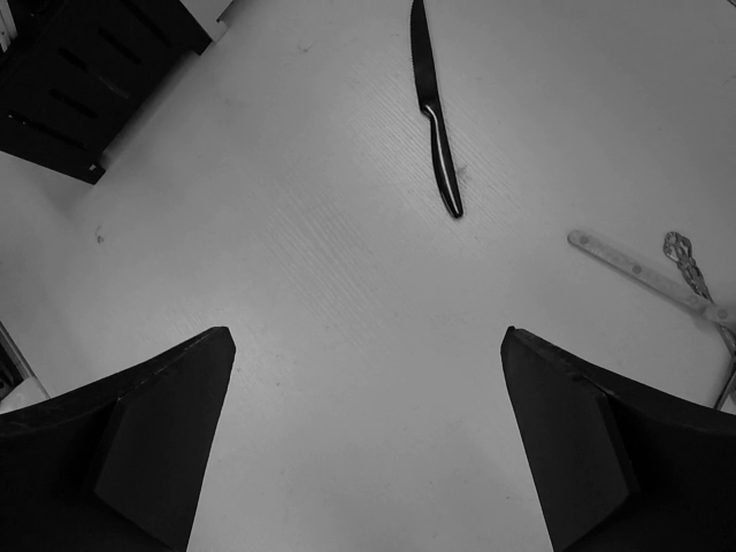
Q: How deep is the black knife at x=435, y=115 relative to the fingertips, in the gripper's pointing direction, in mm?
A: 285 mm.
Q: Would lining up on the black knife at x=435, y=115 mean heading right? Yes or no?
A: Yes.
